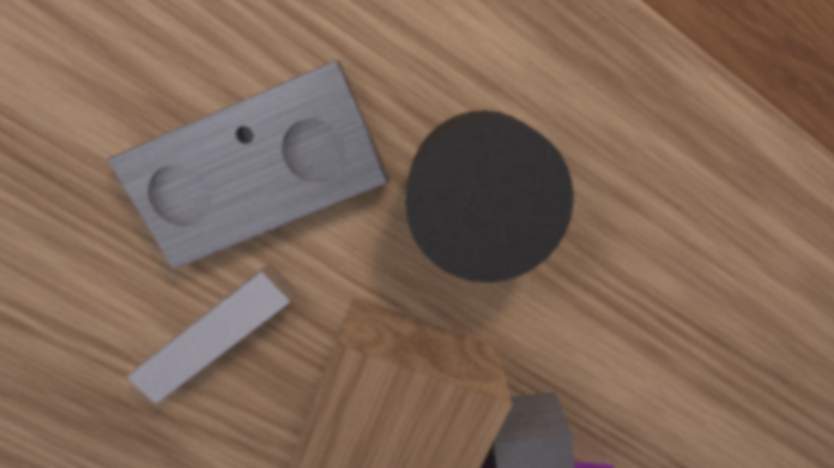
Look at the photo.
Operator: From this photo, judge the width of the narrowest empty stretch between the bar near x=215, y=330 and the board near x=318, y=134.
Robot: 1.2 cm.
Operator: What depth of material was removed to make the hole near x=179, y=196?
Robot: 0.4 cm.
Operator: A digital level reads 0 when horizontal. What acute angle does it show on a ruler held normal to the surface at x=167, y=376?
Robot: 90 degrees.
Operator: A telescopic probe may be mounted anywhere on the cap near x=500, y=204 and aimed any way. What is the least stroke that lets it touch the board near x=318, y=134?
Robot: 0.6 cm.
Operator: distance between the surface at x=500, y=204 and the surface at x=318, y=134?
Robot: 6.4 cm.
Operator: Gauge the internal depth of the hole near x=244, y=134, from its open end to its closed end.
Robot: 0.8 cm.
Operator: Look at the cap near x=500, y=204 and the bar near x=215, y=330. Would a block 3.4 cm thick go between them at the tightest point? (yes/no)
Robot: Yes.
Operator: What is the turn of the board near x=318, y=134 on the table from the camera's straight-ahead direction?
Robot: 64 degrees.
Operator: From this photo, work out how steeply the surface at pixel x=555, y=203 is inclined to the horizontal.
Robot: 0 degrees.
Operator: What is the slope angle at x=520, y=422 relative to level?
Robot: 90 degrees.
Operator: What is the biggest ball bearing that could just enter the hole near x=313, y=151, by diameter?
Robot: 2.0 cm.
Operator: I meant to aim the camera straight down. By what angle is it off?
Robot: 17 degrees.
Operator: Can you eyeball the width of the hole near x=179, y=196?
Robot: 2.0 cm.
